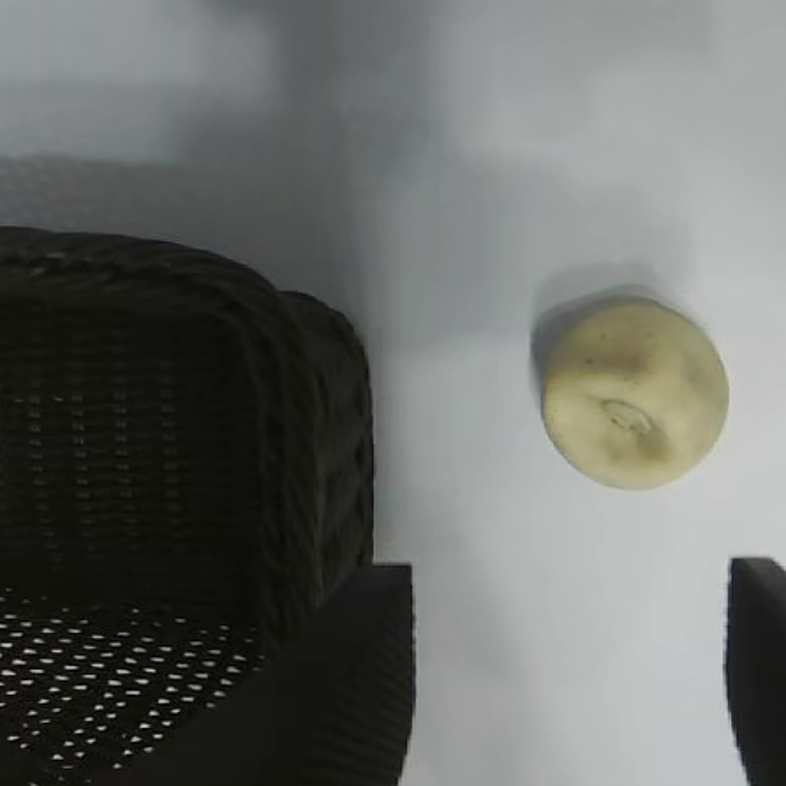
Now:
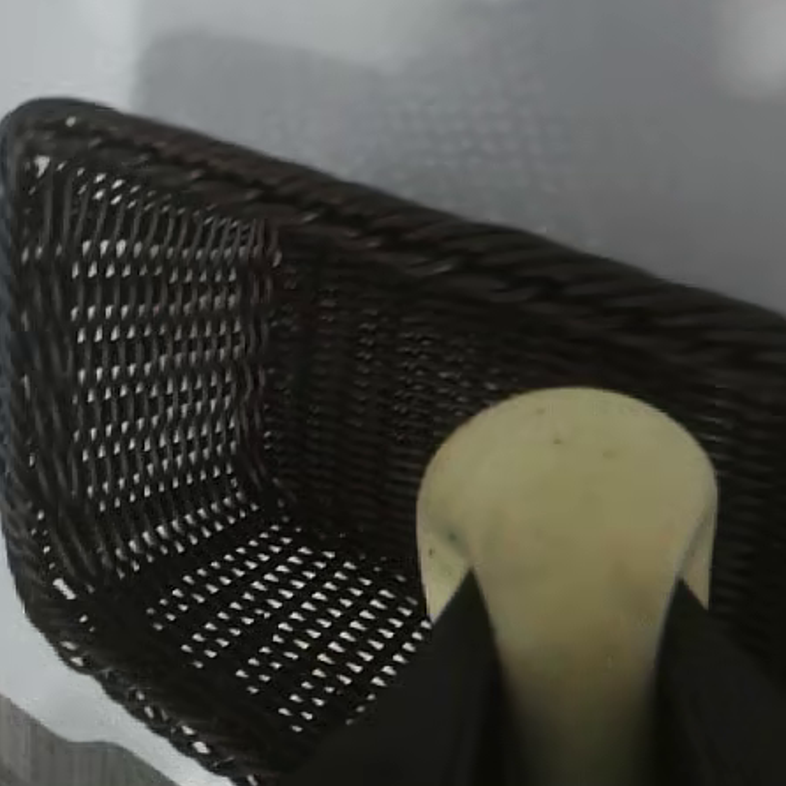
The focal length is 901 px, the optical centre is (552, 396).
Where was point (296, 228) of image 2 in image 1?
out of view
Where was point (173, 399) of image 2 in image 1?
out of view
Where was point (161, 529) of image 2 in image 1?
out of view
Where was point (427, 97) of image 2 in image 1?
out of view
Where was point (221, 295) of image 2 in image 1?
out of view
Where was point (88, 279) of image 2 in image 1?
out of view
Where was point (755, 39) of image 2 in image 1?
[199, 81]
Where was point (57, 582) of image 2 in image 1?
out of view
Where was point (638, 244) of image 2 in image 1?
hidden
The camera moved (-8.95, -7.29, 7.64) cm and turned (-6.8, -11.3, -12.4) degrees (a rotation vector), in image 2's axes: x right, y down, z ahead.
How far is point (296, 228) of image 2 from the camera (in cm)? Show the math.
Match in image 1: out of view, so can't triangulate
Depth ≈ 22.0 cm
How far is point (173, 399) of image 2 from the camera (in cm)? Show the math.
Match in image 1: out of view, so can't triangulate
Depth ≈ 33.3 cm
